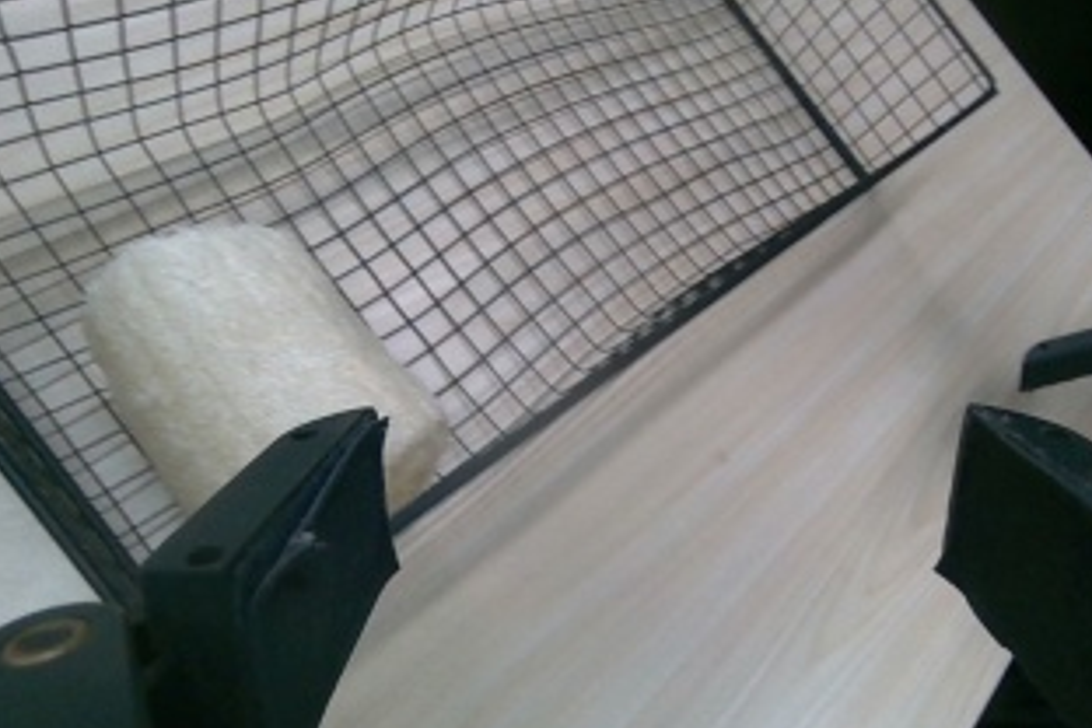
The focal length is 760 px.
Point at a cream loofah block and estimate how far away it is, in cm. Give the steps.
Location: (236, 351)
Endpoints: (158, 469), (345, 306)
Apparent span = sqrt((345 - 158)^2 + (469 - 306)^2) = 248 px
Physical span: about 5.6 cm
Depth = focal length * physical span / apparent span = 760 * 5.6 / 248 = 17.2 cm
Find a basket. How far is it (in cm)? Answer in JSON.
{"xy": [540, 152], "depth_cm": 30.6}
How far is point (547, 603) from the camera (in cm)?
24.5
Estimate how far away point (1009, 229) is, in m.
0.436
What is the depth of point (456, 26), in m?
0.308
